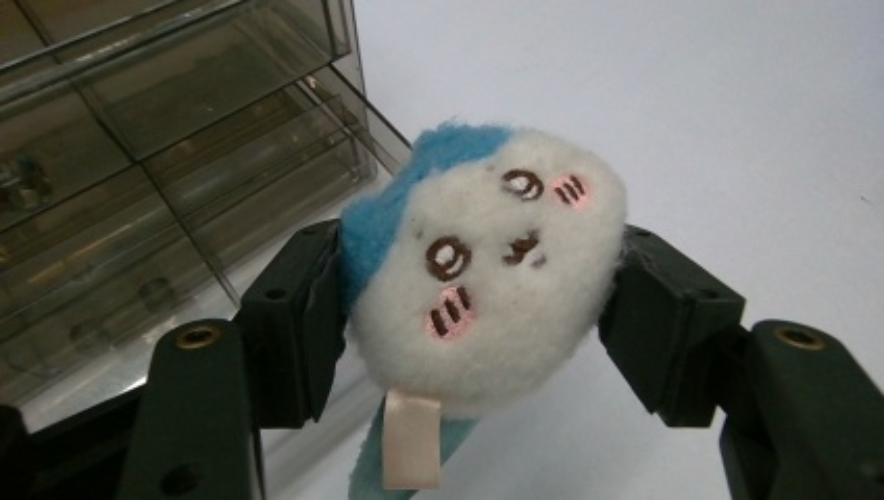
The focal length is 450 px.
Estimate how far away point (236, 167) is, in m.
0.17
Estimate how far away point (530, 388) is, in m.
0.07
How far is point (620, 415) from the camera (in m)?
0.17
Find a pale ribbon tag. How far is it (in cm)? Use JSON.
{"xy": [413, 411], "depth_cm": 7.3}
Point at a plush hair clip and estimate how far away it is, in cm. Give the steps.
Location: (482, 242)
Edge pixels: (349, 313), (601, 305)
Span in pixels = sqrt((601 - 349)**2 + (313 - 305)**2) = 252 px
Actual span ~ 4.3 cm
Distance = focal length * actual span / span in pixels = 450 * 4.3 / 252 = 7.7 cm
